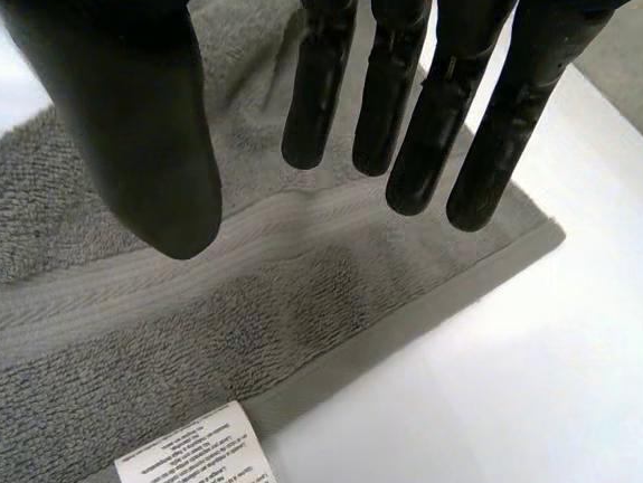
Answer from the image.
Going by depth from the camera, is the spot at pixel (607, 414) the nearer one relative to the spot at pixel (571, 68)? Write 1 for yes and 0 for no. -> 1
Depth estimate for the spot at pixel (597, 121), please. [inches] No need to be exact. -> 23 in
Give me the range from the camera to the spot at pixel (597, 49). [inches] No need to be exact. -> 25 in
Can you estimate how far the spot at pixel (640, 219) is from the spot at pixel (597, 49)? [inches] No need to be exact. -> 12 in
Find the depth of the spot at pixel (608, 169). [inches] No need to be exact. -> 21 in
